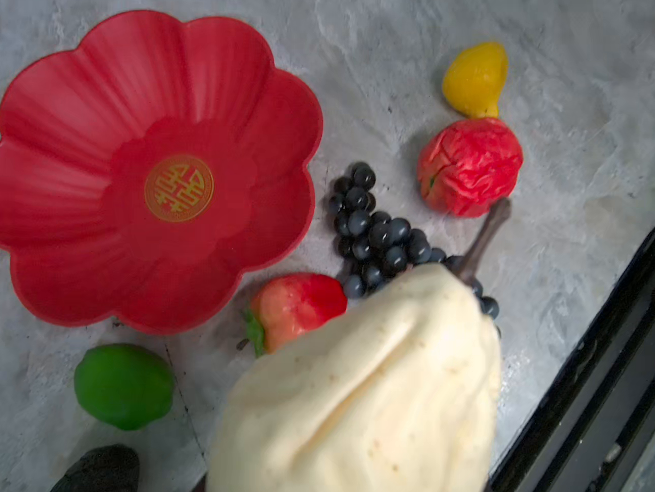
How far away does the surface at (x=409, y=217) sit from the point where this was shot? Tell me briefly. The surface at (x=409, y=217) appears at a camera distance of 11.9 in.
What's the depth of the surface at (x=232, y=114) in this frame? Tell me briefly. The surface at (x=232, y=114) lies at roughly 12.8 in from the camera.
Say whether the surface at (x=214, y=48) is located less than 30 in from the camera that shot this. Yes
